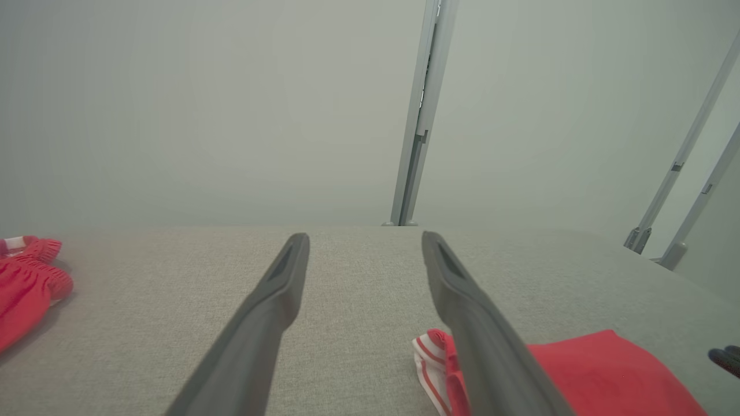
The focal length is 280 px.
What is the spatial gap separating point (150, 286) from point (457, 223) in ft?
2.568

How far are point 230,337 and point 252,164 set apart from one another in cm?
67.6

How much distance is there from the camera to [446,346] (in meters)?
0.212

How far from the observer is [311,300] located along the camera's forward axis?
0.981 ft

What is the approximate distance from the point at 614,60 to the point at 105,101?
1.260 meters

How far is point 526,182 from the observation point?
2.899 ft

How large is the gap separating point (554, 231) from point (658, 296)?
0.211 m

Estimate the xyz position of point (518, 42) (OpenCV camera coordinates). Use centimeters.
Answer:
(37.9, -40.4, 71.1)

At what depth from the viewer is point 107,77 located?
1.773 feet

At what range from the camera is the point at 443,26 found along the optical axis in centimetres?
66.5

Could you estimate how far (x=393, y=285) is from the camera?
337 mm

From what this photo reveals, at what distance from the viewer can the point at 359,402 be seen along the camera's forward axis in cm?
21.0

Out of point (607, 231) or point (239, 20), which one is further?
point (607, 231)

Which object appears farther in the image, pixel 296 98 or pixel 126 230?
pixel 296 98

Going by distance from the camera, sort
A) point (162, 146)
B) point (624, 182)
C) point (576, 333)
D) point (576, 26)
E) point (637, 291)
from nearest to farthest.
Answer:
point (576, 333) → point (637, 291) → point (162, 146) → point (576, 26) → point (624, 182)

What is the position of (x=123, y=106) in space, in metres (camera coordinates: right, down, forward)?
(-0.501, -0.196, 0.569)

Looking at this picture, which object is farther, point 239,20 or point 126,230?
point 239,20

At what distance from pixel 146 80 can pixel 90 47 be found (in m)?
0.106

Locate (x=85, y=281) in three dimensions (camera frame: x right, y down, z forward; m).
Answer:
(-0.304, 0.085, 0.296)

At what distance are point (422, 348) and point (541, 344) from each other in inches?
4.92

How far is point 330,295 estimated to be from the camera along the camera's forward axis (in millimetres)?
311

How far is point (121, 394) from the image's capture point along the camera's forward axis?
0.194 m

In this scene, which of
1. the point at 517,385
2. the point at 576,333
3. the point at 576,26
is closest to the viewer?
the point at 517,385
